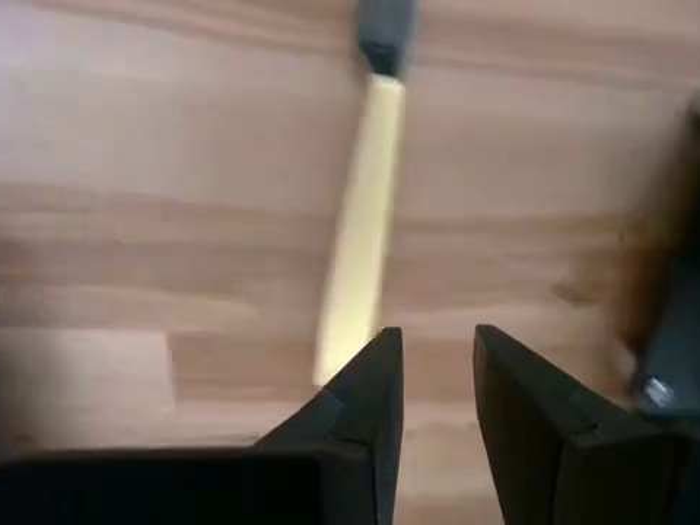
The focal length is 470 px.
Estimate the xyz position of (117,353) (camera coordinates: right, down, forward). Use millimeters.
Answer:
(-87, 34, 184)

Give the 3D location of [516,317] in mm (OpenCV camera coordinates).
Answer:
(68, 22, 187)

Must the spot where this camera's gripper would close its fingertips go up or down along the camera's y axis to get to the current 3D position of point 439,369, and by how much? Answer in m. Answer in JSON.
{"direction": "down", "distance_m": 0.026}

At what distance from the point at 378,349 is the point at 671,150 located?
0.145 metres

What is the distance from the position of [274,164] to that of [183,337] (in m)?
0.075

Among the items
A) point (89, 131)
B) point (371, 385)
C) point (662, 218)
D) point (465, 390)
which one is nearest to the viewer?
point (371, 385)

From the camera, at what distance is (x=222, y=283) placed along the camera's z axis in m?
0.174

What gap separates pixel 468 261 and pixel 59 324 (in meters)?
0.151

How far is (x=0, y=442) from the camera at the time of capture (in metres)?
0.174

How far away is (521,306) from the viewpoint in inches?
7.27

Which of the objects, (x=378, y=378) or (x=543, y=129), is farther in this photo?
(x=543, y=129)

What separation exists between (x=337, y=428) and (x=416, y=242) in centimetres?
11.7

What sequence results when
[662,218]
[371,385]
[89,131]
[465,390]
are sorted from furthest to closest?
[465,390]
[662,218]
[89,131]
[371,385]

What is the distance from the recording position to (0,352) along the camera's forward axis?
181mm

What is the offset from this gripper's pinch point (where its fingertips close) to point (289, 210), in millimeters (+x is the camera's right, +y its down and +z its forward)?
(-40, -37, 57)

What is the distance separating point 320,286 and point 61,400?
11.0 cm

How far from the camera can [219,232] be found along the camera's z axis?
6.57 inches

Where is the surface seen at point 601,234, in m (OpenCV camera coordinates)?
(0.097, -0.011, 0.174)

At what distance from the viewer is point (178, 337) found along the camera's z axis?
18.2 centimetres

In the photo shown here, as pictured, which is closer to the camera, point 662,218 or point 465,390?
point 662,218

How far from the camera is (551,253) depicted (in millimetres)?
176

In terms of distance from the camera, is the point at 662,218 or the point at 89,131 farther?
the point at 662,218

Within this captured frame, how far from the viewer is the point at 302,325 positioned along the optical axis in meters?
0.183

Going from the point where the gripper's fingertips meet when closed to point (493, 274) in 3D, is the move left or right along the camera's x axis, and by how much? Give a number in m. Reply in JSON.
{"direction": "right", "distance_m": 0.036}

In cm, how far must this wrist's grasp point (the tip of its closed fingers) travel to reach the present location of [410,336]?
8.0

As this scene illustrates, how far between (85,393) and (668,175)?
237 mm

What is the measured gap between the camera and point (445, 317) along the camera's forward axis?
185mm
